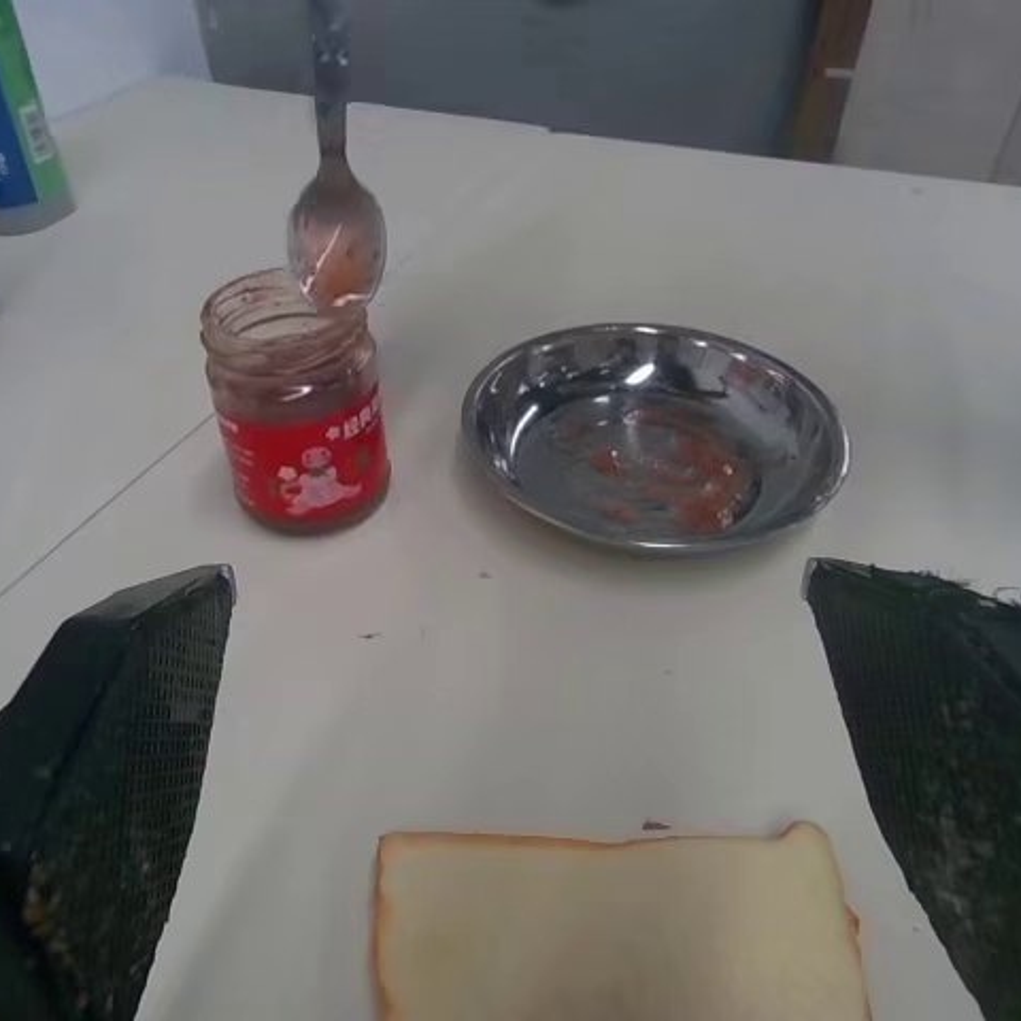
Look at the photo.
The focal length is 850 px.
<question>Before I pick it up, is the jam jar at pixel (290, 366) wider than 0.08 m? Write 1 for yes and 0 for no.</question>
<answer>0</answer>
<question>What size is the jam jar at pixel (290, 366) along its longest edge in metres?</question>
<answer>approx. 0.091 m</answer>
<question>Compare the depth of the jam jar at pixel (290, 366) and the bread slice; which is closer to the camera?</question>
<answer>the bread slice</answer>
